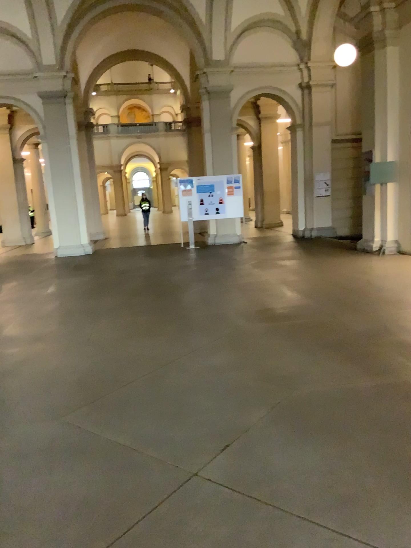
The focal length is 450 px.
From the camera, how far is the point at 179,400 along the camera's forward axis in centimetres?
315

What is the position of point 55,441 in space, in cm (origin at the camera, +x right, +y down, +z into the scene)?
(-88, 103, 270)

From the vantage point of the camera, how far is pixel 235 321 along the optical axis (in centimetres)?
488

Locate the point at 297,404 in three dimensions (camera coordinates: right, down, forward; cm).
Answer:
(61, 90, 298)

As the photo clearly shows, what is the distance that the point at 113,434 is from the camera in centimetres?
273

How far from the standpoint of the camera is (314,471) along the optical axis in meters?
2.26

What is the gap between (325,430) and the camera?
264 cm

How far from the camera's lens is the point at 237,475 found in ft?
7.45

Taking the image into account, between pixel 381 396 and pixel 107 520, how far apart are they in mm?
1920

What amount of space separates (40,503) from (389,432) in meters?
1.88

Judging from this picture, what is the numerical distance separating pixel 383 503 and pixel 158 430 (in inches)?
51.3

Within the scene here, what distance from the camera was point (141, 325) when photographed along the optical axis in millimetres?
4867

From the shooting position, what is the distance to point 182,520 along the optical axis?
198 centimetres

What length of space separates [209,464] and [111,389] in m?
1.24

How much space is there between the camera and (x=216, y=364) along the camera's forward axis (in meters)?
3.79

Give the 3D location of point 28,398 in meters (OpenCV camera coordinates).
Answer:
(-1.30, 0.95, 3.33)
